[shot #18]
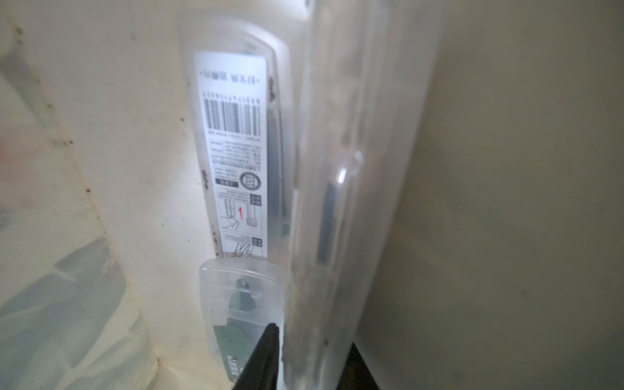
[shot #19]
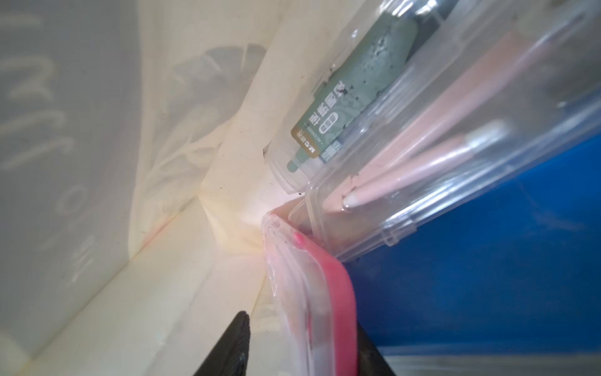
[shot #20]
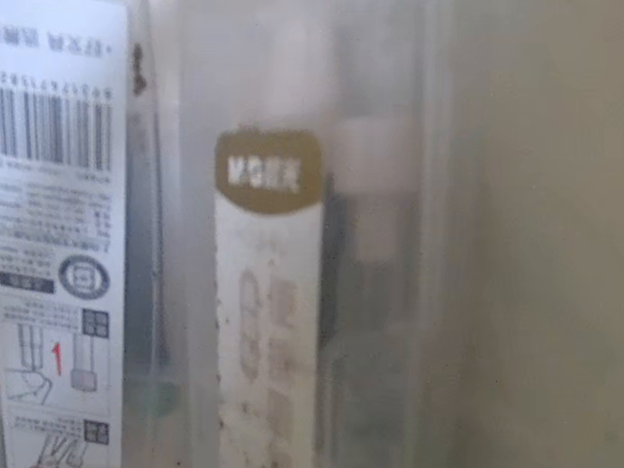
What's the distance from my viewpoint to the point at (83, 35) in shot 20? 88 mm
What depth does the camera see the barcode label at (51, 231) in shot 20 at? 94 mm
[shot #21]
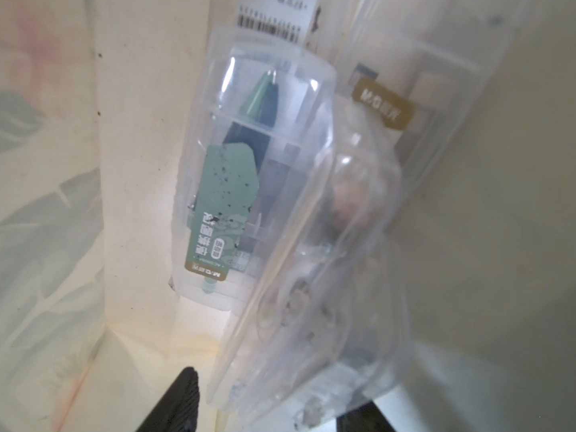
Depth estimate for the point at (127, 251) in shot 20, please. 93 mm
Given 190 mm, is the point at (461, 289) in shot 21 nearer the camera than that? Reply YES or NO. YES
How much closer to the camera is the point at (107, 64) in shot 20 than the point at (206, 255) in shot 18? 22 mm
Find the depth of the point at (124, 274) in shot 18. 135 mm
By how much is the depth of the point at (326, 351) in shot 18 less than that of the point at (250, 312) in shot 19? 107 mm
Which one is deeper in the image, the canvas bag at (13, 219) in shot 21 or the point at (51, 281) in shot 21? The point at (51, 281) in shot 21
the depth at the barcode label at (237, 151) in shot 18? 77 mm
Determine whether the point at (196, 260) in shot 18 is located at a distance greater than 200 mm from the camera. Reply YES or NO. NO
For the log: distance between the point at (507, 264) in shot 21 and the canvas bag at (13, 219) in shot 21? 188 mm
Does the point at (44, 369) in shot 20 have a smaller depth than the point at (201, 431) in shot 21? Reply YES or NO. YES
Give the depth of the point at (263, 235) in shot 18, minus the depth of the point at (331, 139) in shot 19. -20 mm
